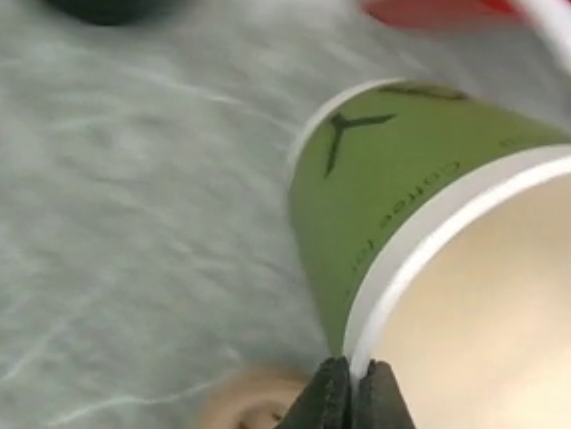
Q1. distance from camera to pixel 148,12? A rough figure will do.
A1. 38cm

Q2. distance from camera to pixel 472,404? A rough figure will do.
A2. 18cm

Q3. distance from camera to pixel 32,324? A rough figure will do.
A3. 42cm

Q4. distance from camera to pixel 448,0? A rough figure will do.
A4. 33cm

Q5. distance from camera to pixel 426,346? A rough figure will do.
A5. 19cm

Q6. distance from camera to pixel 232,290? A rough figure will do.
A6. 44cm

